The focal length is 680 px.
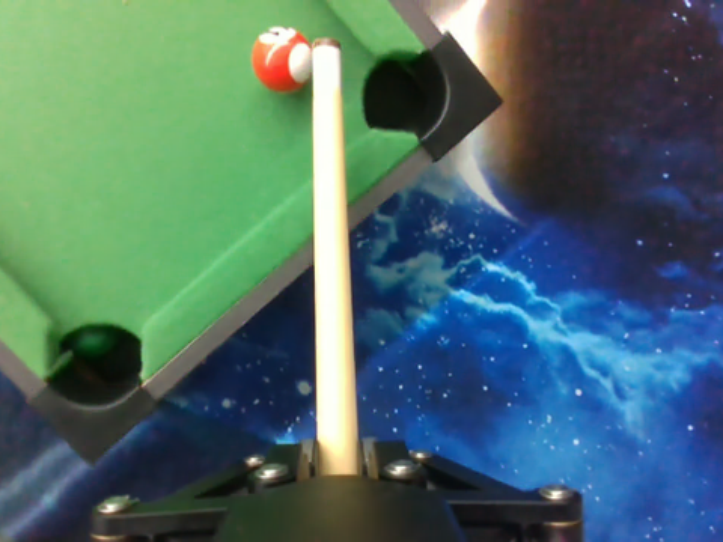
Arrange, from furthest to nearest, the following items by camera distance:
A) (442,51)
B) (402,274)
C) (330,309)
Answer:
(402,274) > (442,51) > (330,309)

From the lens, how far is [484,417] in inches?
14.79

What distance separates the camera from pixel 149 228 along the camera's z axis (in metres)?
0.293

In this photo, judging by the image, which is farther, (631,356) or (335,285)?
(631,356)

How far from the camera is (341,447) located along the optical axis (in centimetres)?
16.0

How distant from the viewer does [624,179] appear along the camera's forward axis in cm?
37.0

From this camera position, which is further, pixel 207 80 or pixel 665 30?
pixel 665 30

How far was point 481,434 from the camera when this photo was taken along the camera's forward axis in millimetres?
377

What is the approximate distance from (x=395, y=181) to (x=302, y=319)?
108 mm

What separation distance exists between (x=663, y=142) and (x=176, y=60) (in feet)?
0.837

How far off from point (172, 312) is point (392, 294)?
120mm

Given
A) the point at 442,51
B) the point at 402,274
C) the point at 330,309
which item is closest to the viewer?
the point at 330,309

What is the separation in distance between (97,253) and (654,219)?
11.27 inches

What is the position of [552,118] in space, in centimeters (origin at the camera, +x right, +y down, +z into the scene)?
(10.0, -8.1, 36.0)

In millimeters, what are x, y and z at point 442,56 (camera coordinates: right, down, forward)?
(32, -87, 275)

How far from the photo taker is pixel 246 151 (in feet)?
0.971

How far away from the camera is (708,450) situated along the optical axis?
39.6 centimetres

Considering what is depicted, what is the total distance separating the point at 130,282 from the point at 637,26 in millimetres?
287

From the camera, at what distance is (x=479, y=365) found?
1.220ft

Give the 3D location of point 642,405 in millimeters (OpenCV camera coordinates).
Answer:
(158, 76, 387)

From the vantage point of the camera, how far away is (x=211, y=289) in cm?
28.5

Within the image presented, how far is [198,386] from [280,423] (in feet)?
0.157

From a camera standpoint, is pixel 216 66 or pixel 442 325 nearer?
pixel 216 66
